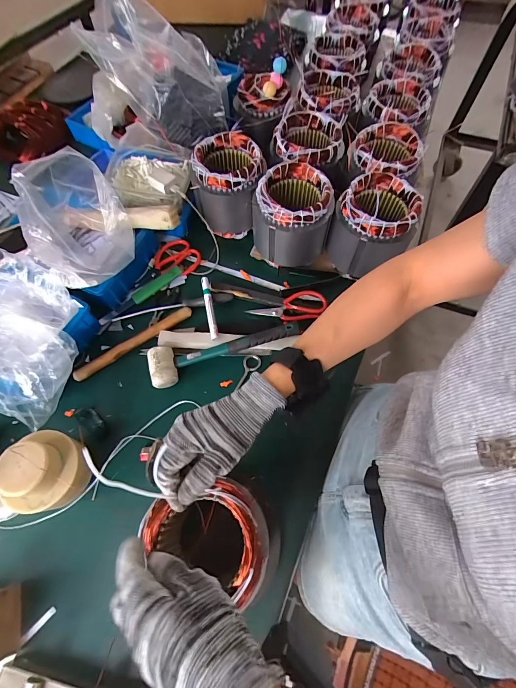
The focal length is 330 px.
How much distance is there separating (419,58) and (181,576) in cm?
110.6

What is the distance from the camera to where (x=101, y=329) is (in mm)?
681

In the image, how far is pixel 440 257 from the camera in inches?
12.46

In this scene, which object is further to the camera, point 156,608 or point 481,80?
point 481,80

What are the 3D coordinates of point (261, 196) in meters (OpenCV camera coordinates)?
(0.006, -0.249, 0.565)

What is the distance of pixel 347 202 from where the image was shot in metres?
0.58

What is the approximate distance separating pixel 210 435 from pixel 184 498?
6.4 cm

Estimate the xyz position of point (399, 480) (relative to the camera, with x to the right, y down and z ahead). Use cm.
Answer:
(12.1, 11.7, 28.5)

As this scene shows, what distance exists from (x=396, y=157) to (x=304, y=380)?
597mm

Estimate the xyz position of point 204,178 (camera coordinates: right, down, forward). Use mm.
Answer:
(-99, -308, 621)

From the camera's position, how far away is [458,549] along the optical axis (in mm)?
247

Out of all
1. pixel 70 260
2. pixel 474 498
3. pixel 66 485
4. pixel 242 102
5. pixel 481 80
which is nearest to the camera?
pixel 474 498

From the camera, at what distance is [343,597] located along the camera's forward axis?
0.46m

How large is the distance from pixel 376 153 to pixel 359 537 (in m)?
0.72

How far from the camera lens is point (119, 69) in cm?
61.7

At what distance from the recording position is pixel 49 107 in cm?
85.1

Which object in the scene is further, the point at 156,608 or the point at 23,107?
the point at 23,107

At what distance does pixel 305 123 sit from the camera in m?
0.73

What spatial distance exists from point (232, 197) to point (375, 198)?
0.925 feet

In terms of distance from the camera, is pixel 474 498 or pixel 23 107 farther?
pixel 23 107

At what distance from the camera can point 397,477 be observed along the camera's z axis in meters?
0.29

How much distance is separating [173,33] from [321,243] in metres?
0.49

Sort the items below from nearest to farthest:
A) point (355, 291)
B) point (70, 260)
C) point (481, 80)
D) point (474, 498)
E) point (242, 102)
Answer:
1. point (474, 498)
2. point (355, 291)
3. point (70, 260)
4. point (242, 102)
5. point (481, 80)
